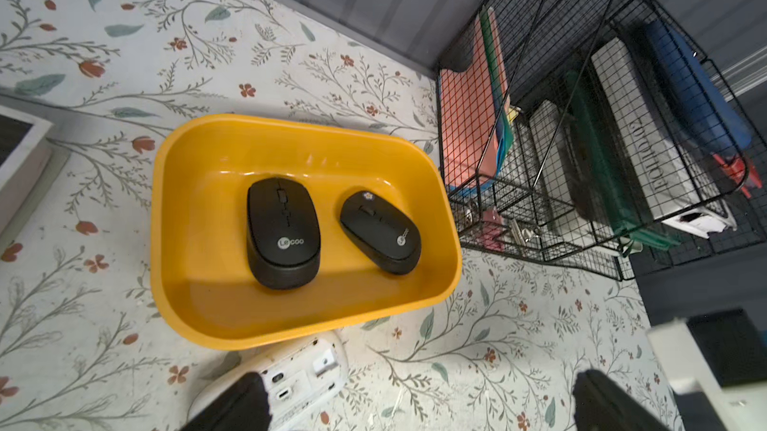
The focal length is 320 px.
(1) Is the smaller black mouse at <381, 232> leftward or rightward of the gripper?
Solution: Left for the smaller black mouse at <381, 232>.
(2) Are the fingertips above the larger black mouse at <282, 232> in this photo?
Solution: No.
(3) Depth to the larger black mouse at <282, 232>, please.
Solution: 26.9cm or so.
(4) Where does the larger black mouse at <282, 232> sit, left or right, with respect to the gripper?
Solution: Left.
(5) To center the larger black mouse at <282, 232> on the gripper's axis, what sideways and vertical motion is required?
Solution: Move the gripper 11.3cm to the left and 5.2cm down.
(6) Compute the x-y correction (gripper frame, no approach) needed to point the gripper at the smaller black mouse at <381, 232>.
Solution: Move 3.7cm to the left and 8.1cm down.
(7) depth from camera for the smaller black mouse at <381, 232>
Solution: 32.4cm or so.
